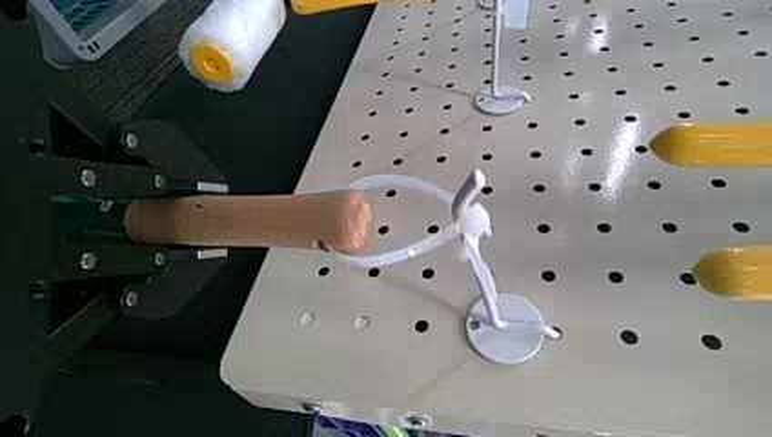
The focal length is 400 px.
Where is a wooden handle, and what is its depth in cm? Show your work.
Pixel: (319, 221)
Endpoints: (248, 197), (248, 246)
Span in the image = 246 - 197 = 49 px
Physical span: about 1.4 cm
Distance from the camera = focal length * physical span / span in the image = 400 * 1.4 / 49 = 11.4 cm
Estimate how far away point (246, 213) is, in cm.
11.2
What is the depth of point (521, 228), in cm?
20.8
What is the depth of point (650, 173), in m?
0.213
